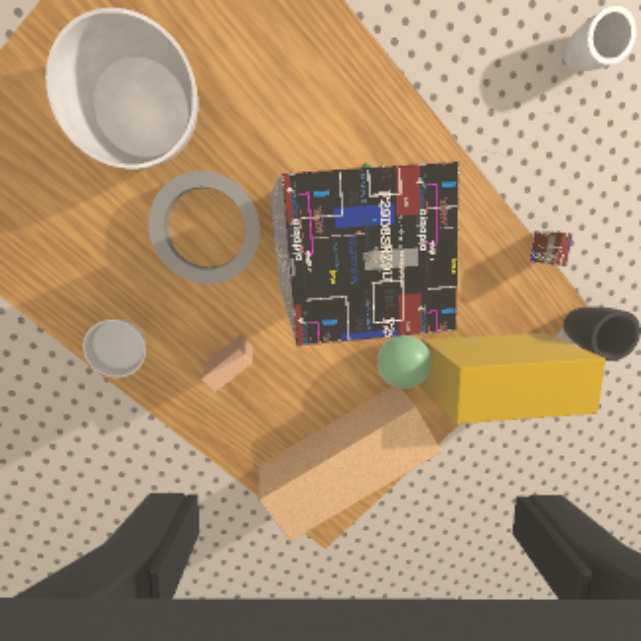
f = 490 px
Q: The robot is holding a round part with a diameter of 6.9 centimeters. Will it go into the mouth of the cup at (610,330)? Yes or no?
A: no
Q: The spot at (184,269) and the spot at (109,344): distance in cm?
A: approx. 11.6 centimeters
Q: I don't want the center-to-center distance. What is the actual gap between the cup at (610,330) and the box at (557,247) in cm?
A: approx. 6.5 centimeters
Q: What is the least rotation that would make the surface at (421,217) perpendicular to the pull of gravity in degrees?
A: approx. 0 degrees
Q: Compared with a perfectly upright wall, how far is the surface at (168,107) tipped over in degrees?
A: approx. 90 degrees
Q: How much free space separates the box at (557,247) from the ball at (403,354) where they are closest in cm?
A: approx. 14.9 centimeters
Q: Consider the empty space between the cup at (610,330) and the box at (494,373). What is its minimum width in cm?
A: approx. 1.6 centimeters
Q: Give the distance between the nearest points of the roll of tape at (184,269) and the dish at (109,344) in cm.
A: approx. 6.9 centimeters
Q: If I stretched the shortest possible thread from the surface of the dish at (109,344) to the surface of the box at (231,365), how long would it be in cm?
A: approx. 6.0 centimeters
